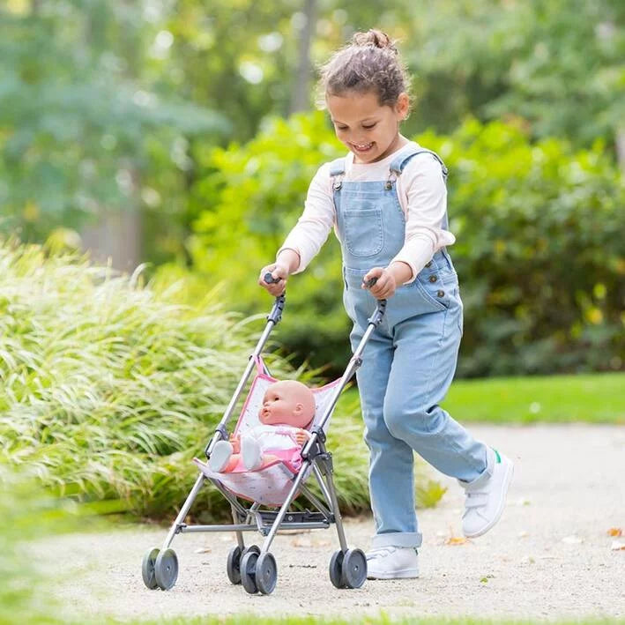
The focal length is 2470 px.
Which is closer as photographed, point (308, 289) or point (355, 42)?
point (355, 42)

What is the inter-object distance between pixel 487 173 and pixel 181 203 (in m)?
31.6

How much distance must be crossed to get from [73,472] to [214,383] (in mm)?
1689

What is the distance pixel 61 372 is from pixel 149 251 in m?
45.1

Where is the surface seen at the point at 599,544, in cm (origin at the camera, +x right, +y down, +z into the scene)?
(112, 91, 966)

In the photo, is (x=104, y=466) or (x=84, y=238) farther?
(x=84, y=238)

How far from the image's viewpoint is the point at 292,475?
764 cm

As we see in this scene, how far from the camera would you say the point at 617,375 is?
76.9 ft

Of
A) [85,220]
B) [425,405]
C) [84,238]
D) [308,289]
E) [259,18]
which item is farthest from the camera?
[259,18]

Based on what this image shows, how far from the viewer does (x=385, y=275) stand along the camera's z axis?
7.64 metres

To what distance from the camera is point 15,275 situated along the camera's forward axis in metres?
13.4

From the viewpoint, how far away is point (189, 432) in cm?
1117

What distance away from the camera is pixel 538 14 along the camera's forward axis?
35.1 metres

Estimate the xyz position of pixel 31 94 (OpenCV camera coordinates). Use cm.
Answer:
(-382, -296, 3356)

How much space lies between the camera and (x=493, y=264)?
2509 centimetres

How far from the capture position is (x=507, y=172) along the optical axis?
25.5m

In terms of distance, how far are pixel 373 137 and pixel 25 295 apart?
4580 millimetres

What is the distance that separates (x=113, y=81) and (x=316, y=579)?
91.4 ft

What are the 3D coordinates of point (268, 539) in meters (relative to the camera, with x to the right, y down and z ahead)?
(-0.13, 0.68, 7.42)

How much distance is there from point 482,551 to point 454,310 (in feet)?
4.91

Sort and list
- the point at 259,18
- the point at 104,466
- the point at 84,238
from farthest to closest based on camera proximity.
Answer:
the point at 259,18
the point at 84,238
the point at 104,466

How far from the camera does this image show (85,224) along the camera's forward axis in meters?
35.7

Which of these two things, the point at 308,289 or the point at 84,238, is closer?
the point at 308,289
